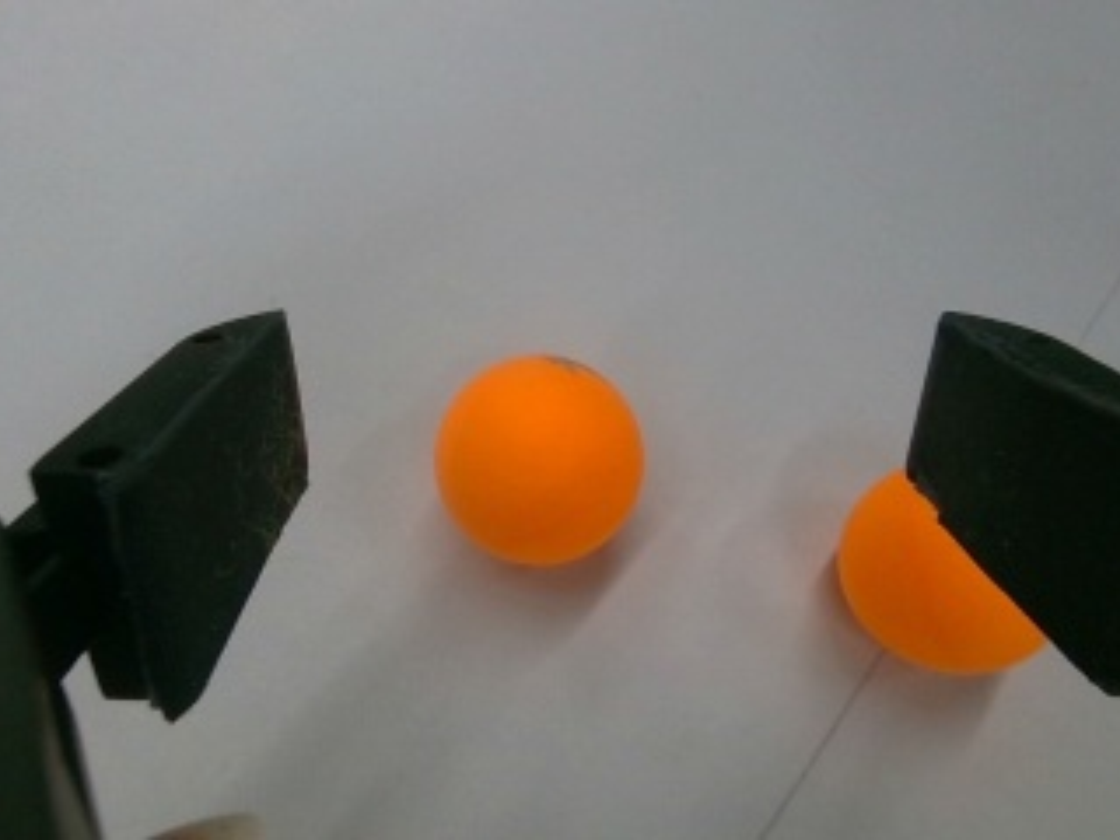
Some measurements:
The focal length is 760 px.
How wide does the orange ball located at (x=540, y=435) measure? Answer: 3.7 centimeters
